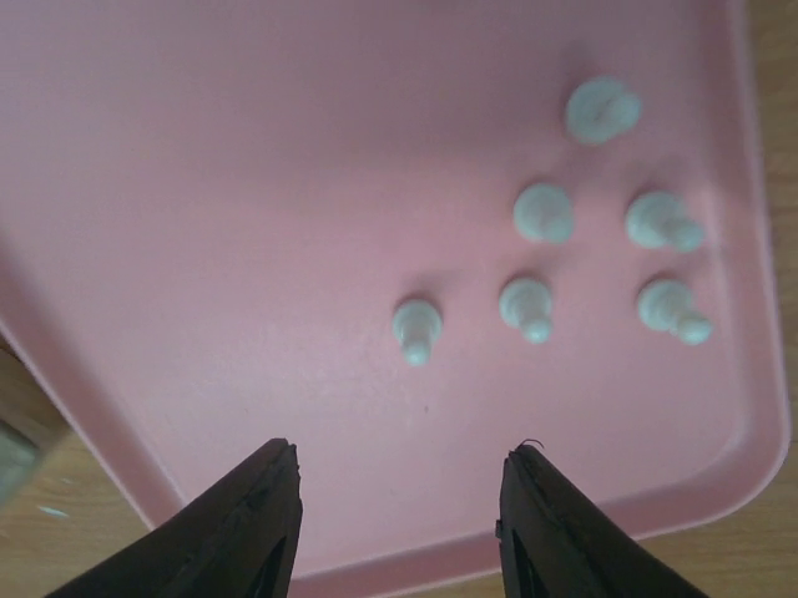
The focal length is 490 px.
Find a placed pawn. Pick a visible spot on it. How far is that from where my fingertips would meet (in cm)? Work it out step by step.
Where the fingertips would meet: pixel (404, 471), depth ≈ 9.5 cm
Placed pawn: pixel (657, 223), depth ≈ 13.1 cm
Forward = object depth - fingertip depth = 13.1 - 9.5 = 3.6 cm
Right of the fingertips ≈ 6.9 cm
Down from the fingertips ≈ -5.4 cm
Distance = √(forward² + right² + down²) = √(3.6² + 6.9² + (-5.4)²) = 9.5 cm
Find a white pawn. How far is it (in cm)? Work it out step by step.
Location: (666, 310)
Opposite edges: (640, 294), (711, 325)
Apparent size = √((711 - 640)² + (325 - 294)²) = 77 px
Real size ≈ 2.2 cm
Depth = focal length × real size / apparent size = 490 × 2.2 / 77 = 14.0 cm
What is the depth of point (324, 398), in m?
0.168
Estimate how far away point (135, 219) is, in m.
0.148
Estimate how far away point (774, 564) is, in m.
0.191
